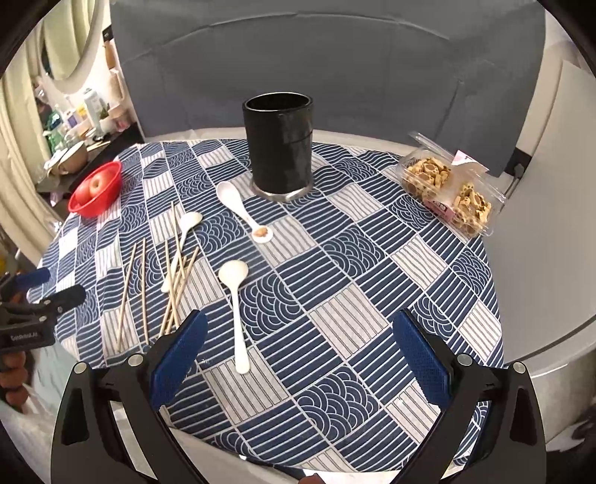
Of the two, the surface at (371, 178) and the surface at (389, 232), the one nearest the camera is the surface at (389, 232).
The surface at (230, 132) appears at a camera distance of 56.9 centimeters.
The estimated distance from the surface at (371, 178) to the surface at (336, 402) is 39.0 centimeters.
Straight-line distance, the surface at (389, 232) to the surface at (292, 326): 20.8 centimeters.
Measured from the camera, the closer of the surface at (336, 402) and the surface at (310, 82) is the surface at (336, 402).
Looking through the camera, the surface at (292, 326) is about 26.3 centimeters away.
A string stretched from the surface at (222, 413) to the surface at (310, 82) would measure 62.1 centimeters.
